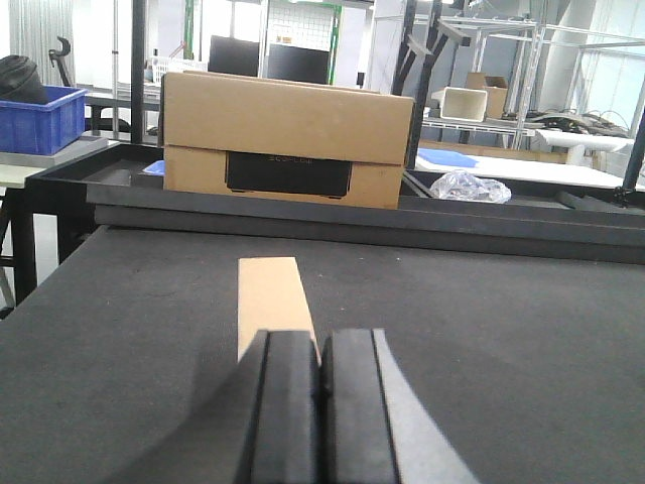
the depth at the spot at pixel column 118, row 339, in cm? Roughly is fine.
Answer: The camera is 60 cm from the spot at pixel column 118, row 339.
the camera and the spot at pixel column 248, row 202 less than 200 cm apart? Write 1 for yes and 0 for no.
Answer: 1
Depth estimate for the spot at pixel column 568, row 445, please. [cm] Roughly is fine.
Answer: Its depth is about 51 cm.
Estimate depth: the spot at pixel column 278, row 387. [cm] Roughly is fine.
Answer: Somewhere near 9 cm.
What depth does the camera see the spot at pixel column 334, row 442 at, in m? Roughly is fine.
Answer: Maybe 0.08 m.
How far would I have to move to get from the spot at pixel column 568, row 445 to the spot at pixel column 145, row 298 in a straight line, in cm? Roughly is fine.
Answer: I'd say 54 cm.
